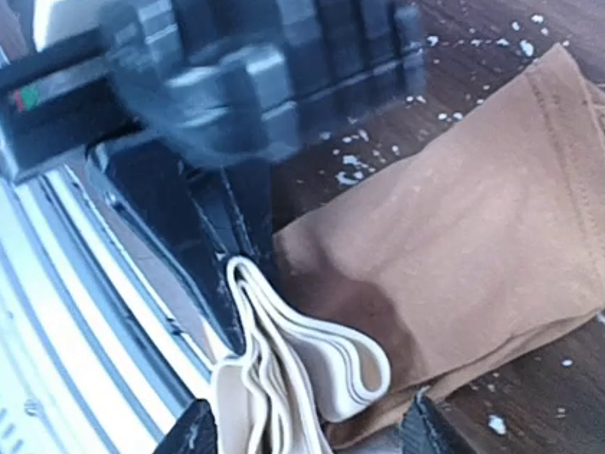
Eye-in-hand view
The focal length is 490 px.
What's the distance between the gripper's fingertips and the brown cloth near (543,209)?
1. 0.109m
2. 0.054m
1. 0.109m

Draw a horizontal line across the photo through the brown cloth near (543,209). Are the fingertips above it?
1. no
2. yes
1. no

